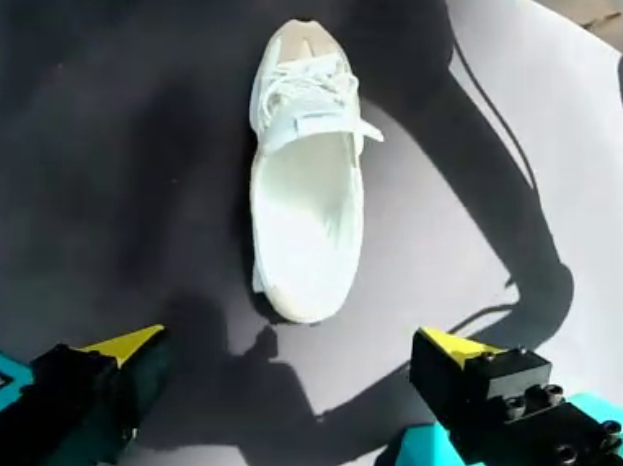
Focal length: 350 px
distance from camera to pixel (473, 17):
376 mm.
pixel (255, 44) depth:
345 mm.
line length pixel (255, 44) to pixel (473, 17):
310 mm.
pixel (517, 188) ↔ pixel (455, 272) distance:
140 mm.
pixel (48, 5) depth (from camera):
308 mm.
